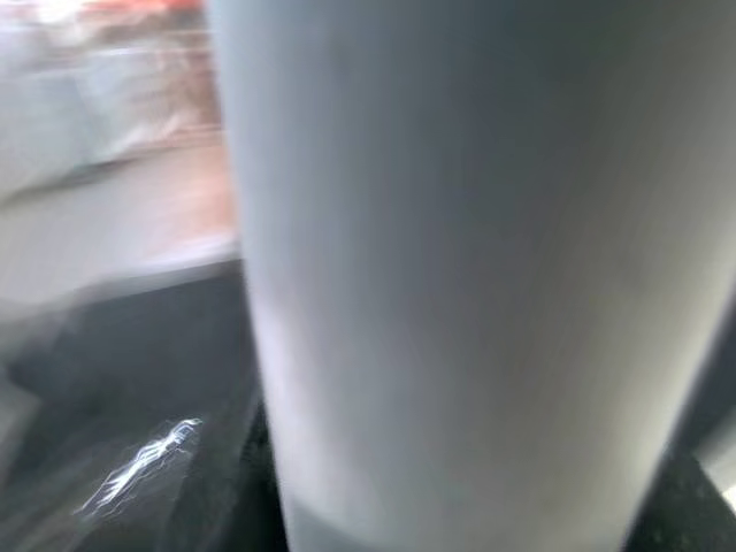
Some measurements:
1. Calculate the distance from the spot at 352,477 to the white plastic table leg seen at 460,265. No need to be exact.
3 centimetres.
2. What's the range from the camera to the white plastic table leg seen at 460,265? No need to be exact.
4 centimetres.
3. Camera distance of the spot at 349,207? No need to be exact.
5 centimetres.
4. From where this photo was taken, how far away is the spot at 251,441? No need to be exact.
7 centimetres.
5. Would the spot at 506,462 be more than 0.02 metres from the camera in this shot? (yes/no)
Yes.
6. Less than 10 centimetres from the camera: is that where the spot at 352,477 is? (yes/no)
Yes.
